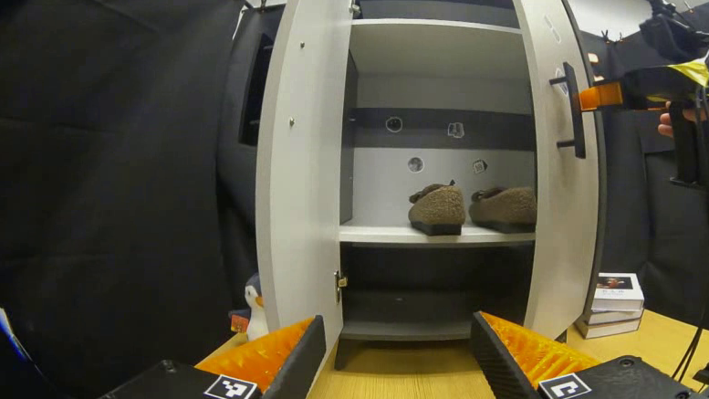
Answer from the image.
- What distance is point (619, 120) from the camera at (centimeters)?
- approximately 78.8 cm
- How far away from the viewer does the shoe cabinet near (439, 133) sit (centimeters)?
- approximately 71.6 cm
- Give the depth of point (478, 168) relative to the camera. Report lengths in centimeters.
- approximately 71.5 cm
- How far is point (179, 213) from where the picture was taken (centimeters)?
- approximately 84.7 cm
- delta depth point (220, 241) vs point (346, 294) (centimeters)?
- approximately 36.8 cm
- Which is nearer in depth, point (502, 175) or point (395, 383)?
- point (395, 383)
